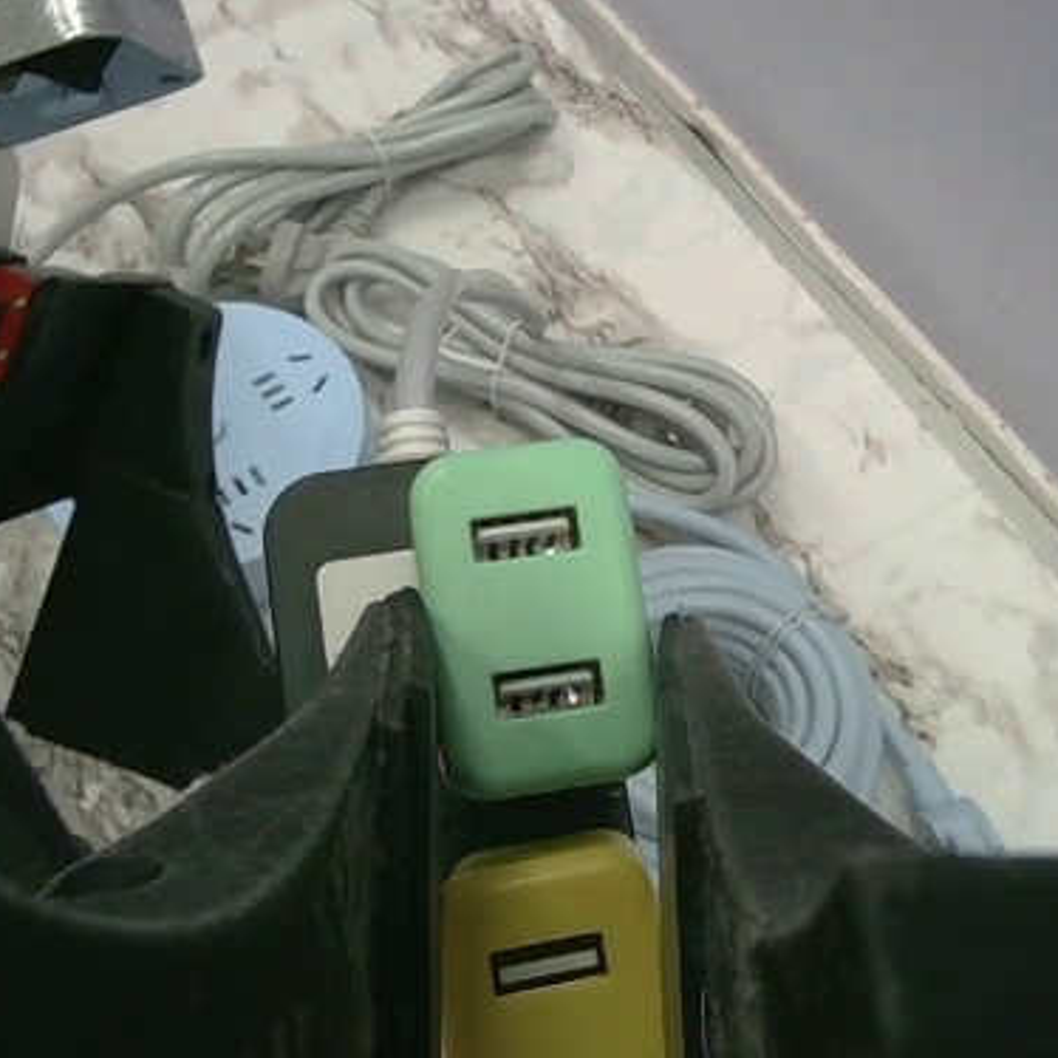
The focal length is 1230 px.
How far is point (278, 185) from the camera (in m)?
0.455
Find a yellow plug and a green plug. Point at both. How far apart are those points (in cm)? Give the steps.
Yellow plug: at (553, 983), depth ≈ 13.3 cm
Green plug: at (530, 615), depth ≈ 13.9 cm
Difference in the image plane ≈ 3.9 cm
Depth difference = 13.9 - 13.3 = 0.6 cm
Distance = √(difference in the image plane² + depth difference²) = √(3.9² + 0.6²) = 3.9 cm
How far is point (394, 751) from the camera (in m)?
0.100
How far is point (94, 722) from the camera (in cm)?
26.2
